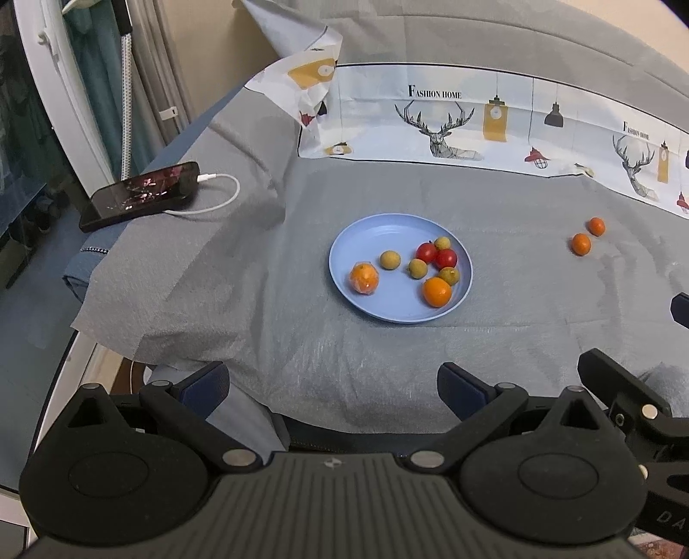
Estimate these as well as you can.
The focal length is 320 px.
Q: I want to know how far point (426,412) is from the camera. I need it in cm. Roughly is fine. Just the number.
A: 32
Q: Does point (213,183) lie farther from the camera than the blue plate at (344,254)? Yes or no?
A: No
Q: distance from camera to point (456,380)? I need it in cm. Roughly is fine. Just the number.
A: 12
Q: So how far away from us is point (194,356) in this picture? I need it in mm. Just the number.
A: 290
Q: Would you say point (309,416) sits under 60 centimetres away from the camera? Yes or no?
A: Yes
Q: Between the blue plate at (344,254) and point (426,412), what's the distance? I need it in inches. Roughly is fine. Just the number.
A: 9
